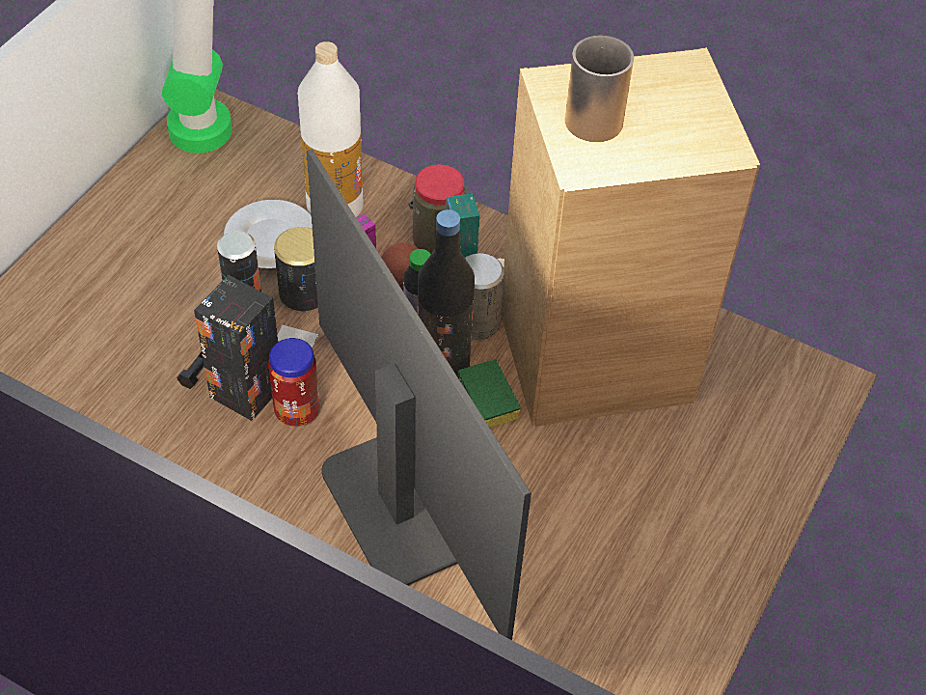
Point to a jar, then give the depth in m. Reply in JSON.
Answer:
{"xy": [293, 381], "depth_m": 1.889}

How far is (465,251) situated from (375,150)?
126.1 centimetres

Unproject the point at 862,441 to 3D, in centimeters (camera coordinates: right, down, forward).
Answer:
(77.7, 18.3, 278.3)

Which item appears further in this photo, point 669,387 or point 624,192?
point 669,387

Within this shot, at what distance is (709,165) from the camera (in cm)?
165.3

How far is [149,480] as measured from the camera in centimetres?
150.7

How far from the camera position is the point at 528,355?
1.947 metres

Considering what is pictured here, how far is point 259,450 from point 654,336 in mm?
554

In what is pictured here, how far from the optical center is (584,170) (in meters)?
1.642

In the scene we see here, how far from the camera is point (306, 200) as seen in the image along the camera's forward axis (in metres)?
2.218

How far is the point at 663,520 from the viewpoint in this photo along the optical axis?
1902 mm

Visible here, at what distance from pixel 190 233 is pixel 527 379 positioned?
1.933ft

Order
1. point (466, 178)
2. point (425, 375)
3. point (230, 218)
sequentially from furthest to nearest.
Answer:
point (466, 178) > point (230, 218) > point (425, 375)

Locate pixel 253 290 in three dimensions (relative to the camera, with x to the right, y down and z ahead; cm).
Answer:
(-27.4, -7.5, 187.0)

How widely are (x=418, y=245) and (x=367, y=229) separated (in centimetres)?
10.0

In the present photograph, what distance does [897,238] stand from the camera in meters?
3.115

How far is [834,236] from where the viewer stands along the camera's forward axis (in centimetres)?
311.4

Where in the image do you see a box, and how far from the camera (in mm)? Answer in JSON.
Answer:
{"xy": [237, 345], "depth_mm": 1847}

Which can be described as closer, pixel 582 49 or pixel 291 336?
pixel 582 49
